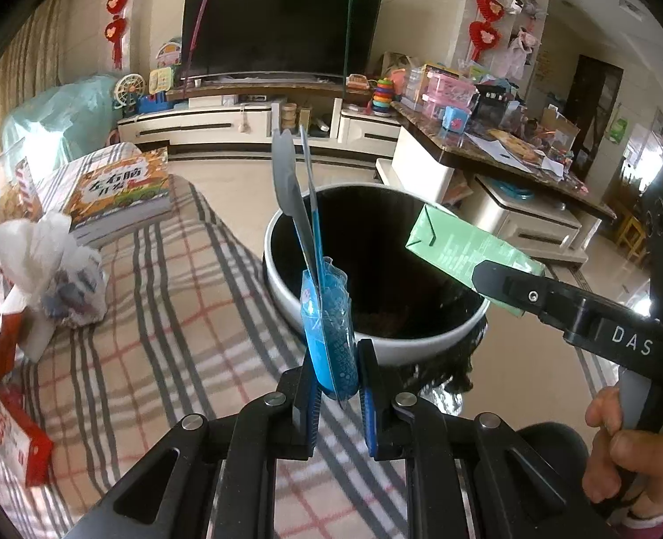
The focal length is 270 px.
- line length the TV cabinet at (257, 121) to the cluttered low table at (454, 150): 1.152 m
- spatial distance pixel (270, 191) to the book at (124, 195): 1.062 m
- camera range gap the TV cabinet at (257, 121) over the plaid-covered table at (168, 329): 1.209 m
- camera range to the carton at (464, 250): 0.141 m
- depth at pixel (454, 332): 0.164 m
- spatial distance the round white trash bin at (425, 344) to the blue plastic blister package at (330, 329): 0.103 m
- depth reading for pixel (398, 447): 0.061 m
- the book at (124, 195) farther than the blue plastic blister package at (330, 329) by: 0.166 m
